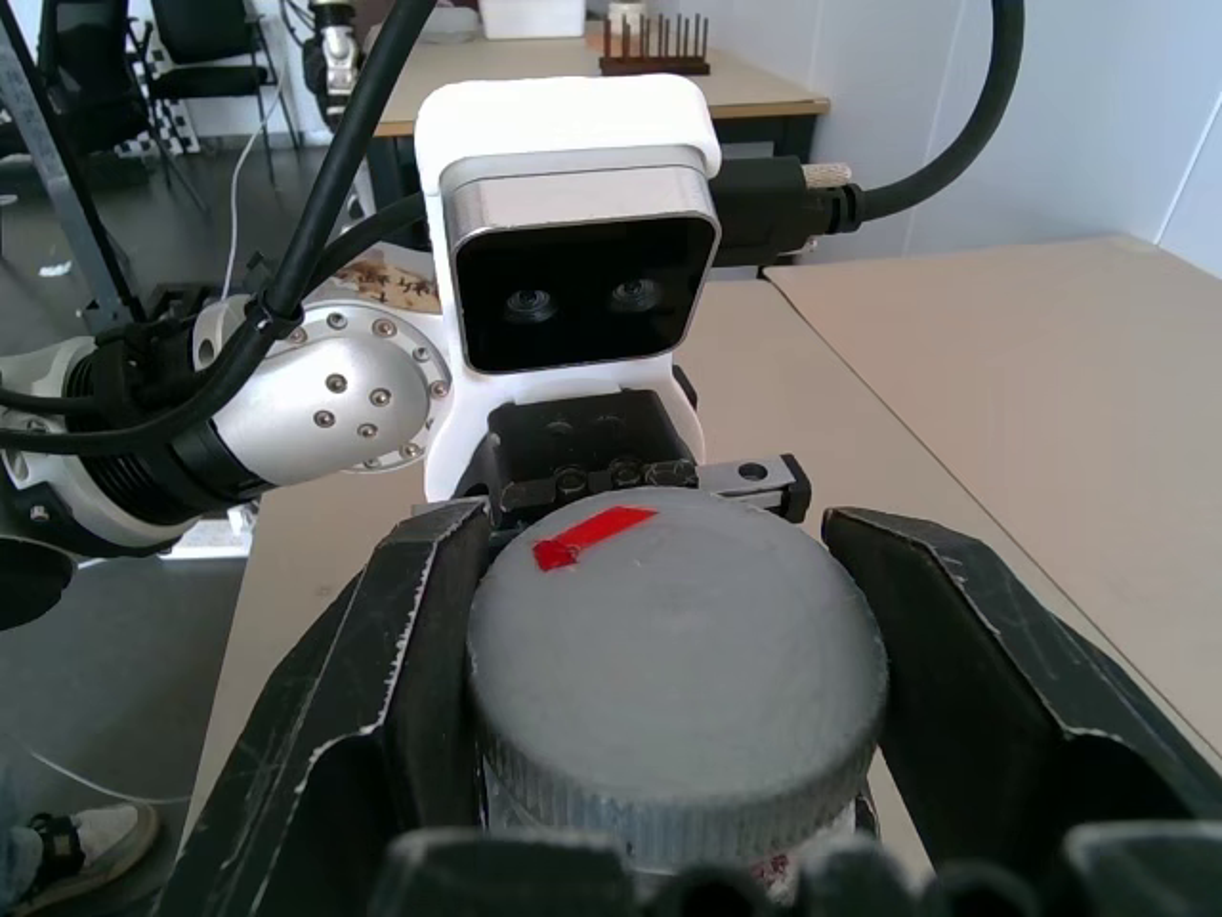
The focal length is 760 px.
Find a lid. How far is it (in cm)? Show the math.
Location: (673, 673)
Edges: (468, 627), (878, 736)
Apparent size = √((878 - 468)² + (736 - 627)²) = 424 px
Physical size ≈ 4.3 cm
Distance from the camera = focal length · physical size / apparent size = 760 · 4.3 / 424 = 7.7 cm
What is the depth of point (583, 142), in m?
0.106
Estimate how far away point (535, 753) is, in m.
0.069
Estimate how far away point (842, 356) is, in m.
0.532
